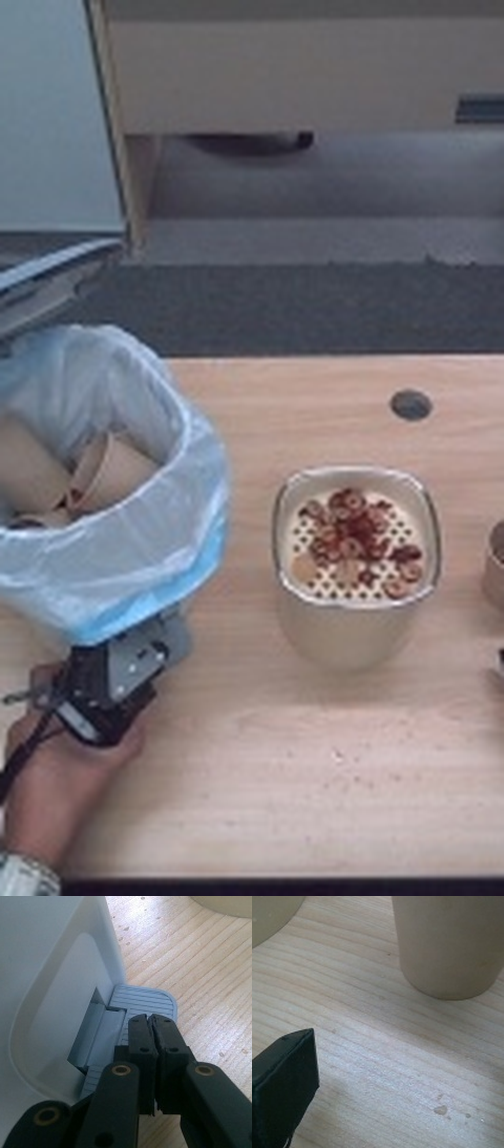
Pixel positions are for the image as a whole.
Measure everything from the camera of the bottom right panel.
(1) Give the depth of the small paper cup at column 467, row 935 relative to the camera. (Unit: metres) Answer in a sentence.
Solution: The small paper cup at column 467, row 935 is at a depth of 0.085 m.
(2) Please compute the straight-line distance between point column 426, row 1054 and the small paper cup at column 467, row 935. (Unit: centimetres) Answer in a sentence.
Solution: The small paper cup at column 467, row 935 lies at a distance from point column 426, row 1054 of about 5.5 cm.
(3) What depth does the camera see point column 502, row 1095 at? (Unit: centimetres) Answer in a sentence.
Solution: Point column 502, row 1095 sits 10.6 cm from the camera.
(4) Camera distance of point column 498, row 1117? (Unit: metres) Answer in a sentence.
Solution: The distance from the camera to point column 498, row 1117 is 0.102 m.
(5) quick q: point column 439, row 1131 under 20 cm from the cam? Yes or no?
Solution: Yes.
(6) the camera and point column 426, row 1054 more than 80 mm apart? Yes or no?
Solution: Yes.
